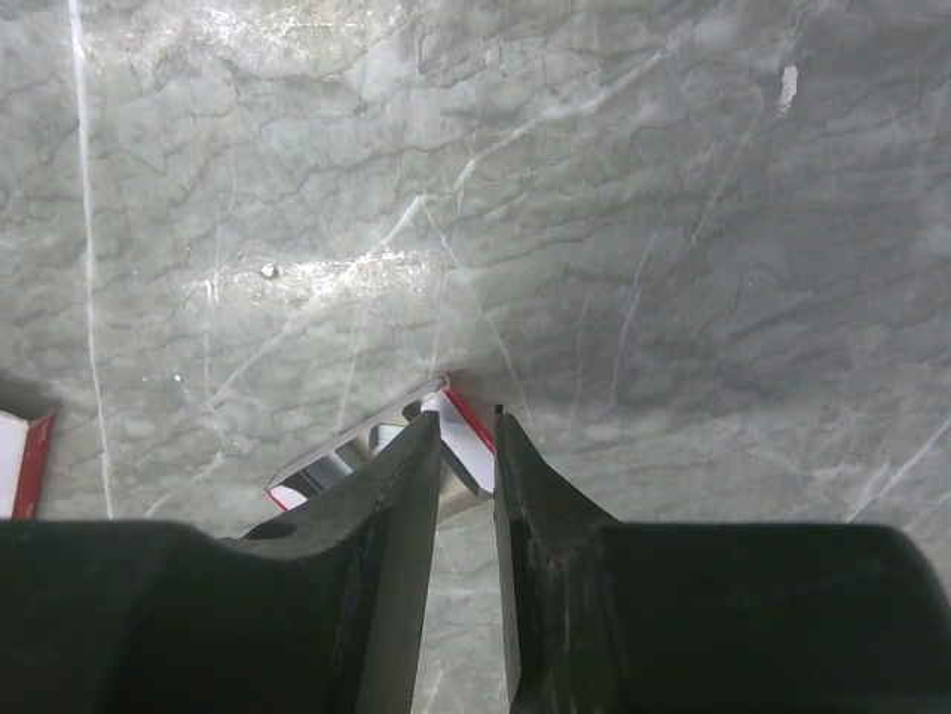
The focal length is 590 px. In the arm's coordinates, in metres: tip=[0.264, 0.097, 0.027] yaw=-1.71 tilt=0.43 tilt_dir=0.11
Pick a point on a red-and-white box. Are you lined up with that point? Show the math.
Red-and-white box: at (27, 415)
Going straight down, the gripper lands at: (470, 408)
Offset right in the picture ≈ -0.142 m
Offset up in the picture ≈ -0.015 m
Picture right, in the arm's axes = (cos(yaw), sin(yaw)) = (cos(-1.71), sin(-1.71)) = (-0.139, -0.990)
Picture up, in the arm's axes = (-sin(yaw), cos(yaw)) = (0.990, -0.139)
Move = offset right × picture right + offset up × picture up = -0.142 × (-0.139, -0.990) + (-0.015) × (0.990, -0.139) = (0.005, 0.143) m
Goal = tip + move = (0.264, 0.097) + (0.005, 0.143) = (0.269, 0.240) m
Length of the move = √(0.005² + 0.143²) = 0.143 m
Lined up (within 0.02 m)? 0.143 ≥ 0.02, so no
